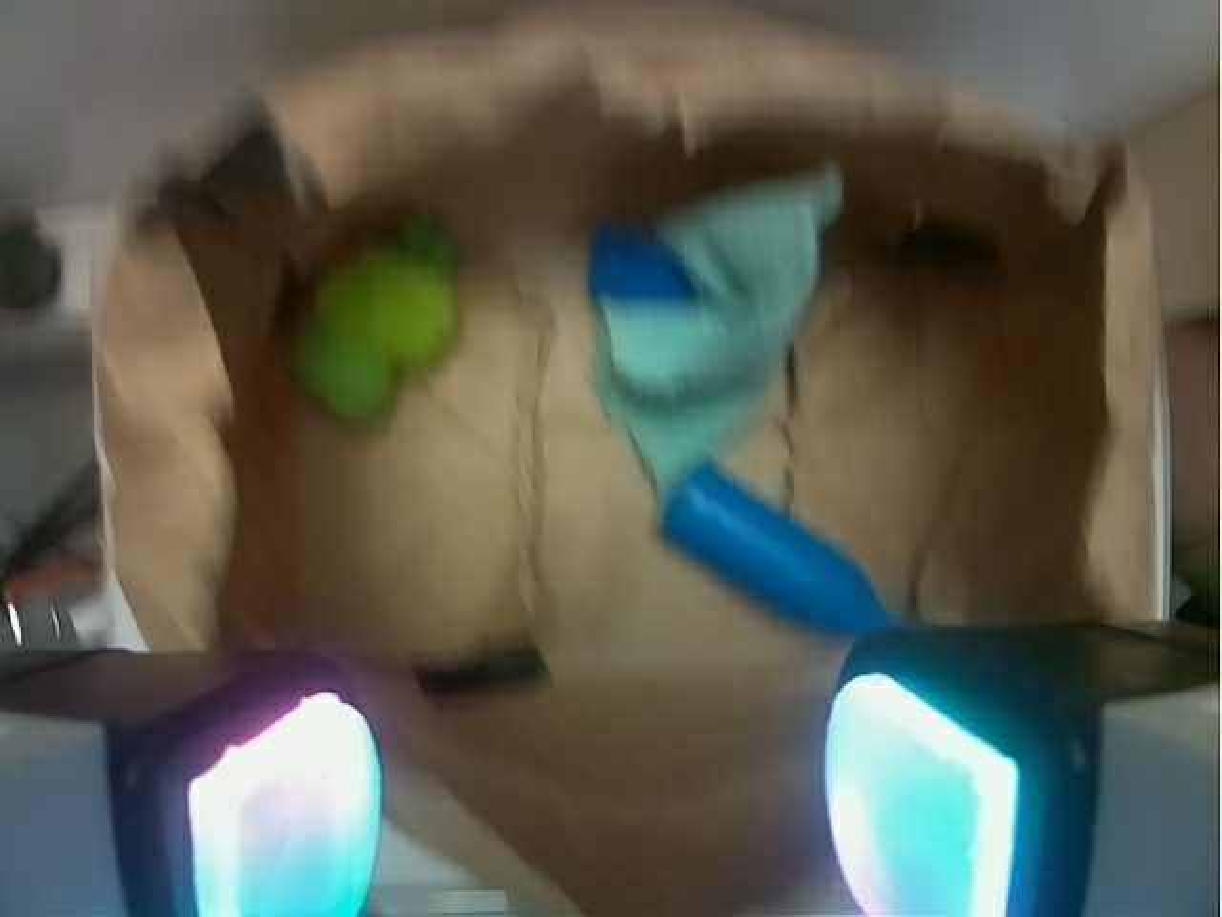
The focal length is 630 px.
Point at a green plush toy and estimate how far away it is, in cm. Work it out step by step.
Position in the image: (384, 323)
Edge pixels: (310, 390), (452, 248)
Span in the image = √((452 − 310)² + (390 − 248)²) = 201 px
Physical span ≈ 7.7 cm
Depth = focal length × physical span / span in the image = 630 × 7.7 / 201 = 24.1 cm
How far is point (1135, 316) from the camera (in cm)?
12.4
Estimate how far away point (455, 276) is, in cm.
25.2
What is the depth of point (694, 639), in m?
0.257
